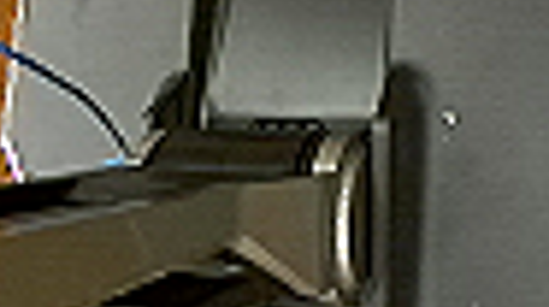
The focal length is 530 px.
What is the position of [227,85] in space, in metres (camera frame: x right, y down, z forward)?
(-0.044, -0.065, 0.515)

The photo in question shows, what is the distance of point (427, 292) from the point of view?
384 mm

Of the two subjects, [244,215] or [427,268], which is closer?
[244,215]

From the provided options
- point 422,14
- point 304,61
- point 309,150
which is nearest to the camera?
point 309,150

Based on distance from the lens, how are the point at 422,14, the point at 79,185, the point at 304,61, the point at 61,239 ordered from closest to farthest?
the point at 61,239 < the point at 79,185 < the point at 422,14 < the point at 304,61

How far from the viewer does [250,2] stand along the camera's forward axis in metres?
0.510

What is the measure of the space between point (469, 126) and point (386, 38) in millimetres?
103

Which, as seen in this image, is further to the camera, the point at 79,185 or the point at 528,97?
the point at 528,97

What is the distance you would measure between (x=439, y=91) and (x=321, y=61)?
0.120 meters

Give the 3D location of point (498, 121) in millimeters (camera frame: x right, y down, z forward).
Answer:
(164, -24, 374)

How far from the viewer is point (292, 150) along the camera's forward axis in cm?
35.7

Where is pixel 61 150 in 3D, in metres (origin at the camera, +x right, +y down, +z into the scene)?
(-0.212, -0.004, 0.563)

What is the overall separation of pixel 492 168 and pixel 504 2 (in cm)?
12.4

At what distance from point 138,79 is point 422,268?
0.316m

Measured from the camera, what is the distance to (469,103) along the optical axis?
15.06 inches

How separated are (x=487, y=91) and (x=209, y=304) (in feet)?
0.831

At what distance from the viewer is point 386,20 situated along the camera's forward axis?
43.6 centimetres

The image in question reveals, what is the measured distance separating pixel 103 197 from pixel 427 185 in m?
0.237

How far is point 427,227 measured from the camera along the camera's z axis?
386mm

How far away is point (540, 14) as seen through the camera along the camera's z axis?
36.8 centimetres

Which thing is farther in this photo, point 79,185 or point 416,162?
point 416,162

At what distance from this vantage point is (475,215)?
1.232 ft

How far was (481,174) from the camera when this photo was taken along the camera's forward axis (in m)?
0.376
